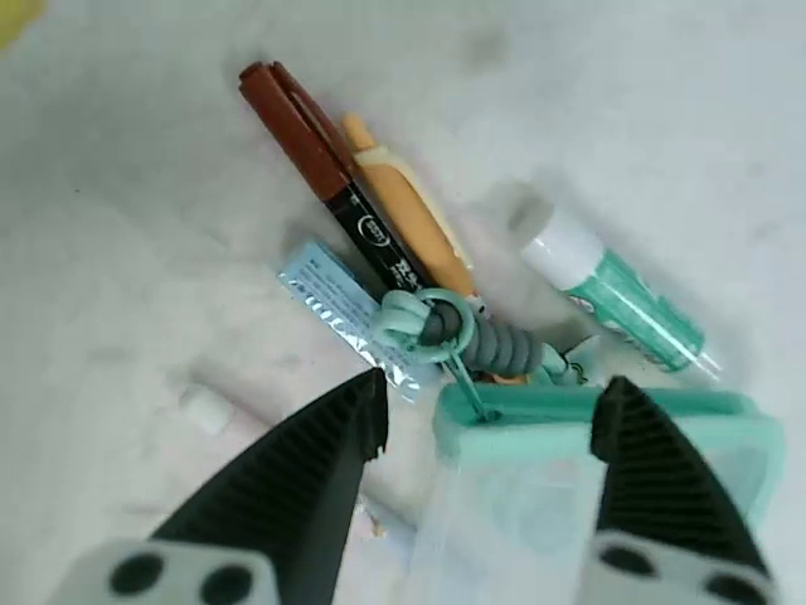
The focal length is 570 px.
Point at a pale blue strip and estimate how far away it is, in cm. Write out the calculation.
Location: (341, 316)
Edge pixels: (292, 253), (423, 384)
Size in the image = √((423 - 292)² + (384 - 253)²) = 185 px
Real size ≈ 5.9 cm
Depth = focal length × real size / size in the image = 570 × 5.9 / 185 = 18.2 cm
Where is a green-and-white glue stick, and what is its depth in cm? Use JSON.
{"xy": [616, 304], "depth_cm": 18.5}
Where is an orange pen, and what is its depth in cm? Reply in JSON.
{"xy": [404, 214], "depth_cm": 17.6}
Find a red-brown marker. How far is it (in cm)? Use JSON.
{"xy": [315, 159], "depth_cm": 16.7}
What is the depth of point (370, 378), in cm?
12.6
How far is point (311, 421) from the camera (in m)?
0.112
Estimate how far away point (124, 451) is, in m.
0.190
